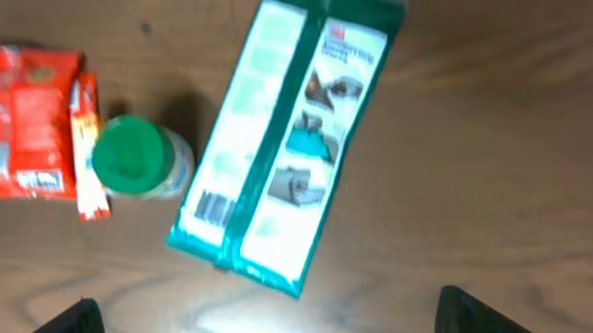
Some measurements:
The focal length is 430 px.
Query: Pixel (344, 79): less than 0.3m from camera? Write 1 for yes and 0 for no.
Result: 0
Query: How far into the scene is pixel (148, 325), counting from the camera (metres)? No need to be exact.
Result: Around 0.41m
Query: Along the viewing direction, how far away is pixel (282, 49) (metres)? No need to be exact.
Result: Around 0.42m
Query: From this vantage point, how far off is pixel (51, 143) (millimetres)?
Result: Around 410mm
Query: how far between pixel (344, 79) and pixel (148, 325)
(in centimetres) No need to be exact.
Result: Around 31cm
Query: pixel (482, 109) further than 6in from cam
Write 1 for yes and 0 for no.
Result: 1
